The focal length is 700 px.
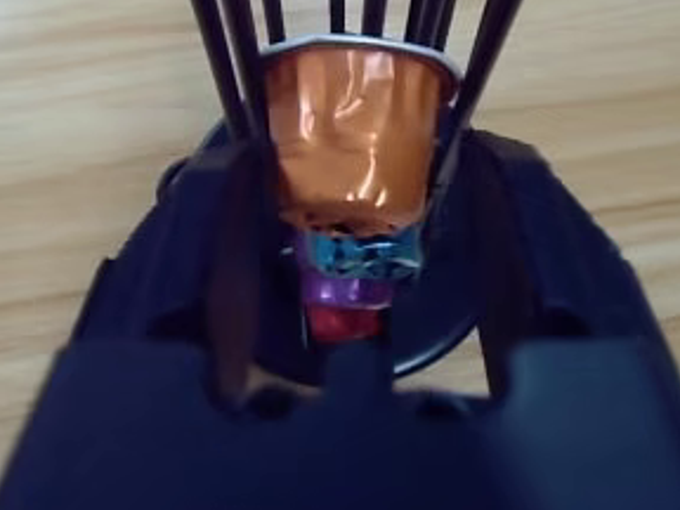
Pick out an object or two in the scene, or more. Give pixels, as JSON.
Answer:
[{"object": "shiny orange-copper capsule", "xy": [357, 133]}]

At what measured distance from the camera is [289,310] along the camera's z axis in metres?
0.204

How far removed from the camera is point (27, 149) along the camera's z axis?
0.791 feet

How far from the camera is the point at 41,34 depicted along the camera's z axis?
0.834ft

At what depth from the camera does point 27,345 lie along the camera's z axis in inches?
8.75

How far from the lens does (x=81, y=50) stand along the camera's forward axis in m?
0.253

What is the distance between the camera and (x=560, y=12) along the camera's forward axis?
0.861 feet

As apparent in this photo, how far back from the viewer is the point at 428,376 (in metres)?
0.218

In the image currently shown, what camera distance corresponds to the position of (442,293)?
0.714 ft
